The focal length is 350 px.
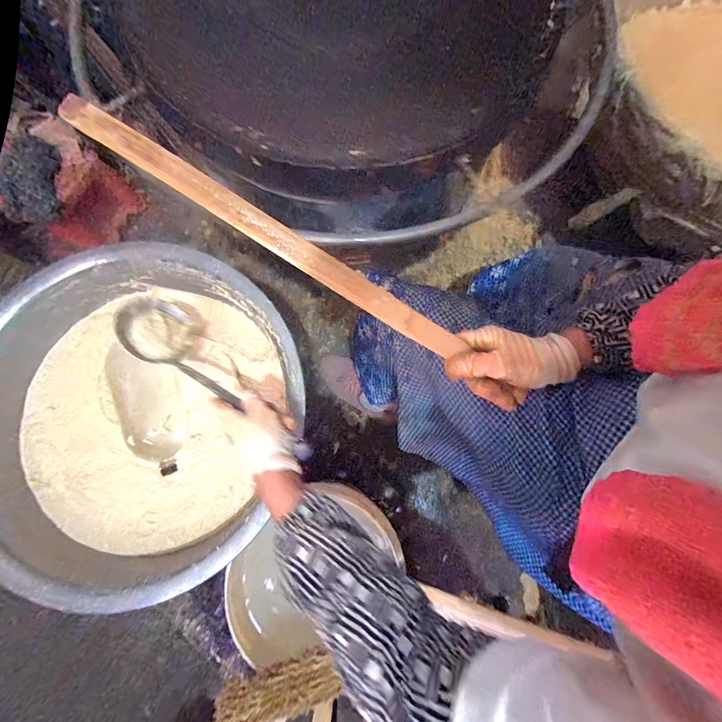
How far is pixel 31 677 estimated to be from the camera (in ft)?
3.40

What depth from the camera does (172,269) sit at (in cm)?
59.2

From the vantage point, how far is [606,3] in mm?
559

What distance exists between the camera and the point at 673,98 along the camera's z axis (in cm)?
88.1

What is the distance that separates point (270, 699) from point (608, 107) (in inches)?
41.84

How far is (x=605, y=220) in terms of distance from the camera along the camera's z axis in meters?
0.72

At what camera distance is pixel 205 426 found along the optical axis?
612 millimetres

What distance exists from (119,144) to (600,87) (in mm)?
782

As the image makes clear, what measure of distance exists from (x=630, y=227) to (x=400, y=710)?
86.4cm

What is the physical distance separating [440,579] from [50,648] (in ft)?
4.05

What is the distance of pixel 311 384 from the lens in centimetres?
92.9

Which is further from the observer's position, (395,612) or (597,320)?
(597,320)

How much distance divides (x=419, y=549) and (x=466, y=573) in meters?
0.12

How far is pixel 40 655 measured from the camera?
1.04 metres

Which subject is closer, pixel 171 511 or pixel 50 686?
pixel 171 511

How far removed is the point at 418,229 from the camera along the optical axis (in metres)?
0.46

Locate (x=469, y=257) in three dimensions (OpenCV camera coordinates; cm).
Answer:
(31.4, -29.9, 100.2)

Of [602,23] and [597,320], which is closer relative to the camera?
[597,320]

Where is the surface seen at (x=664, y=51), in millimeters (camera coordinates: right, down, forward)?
(735, -750, 838)

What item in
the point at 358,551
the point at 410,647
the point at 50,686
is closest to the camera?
the point at 410,647

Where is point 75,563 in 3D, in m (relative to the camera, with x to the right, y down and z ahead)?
(-0.428, 0.304, 0.518)

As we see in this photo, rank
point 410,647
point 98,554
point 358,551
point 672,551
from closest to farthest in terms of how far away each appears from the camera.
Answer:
1. point 672,551
2. point 410,647
3. point 358,551
4. point 98,554

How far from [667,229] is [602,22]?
37.5cm
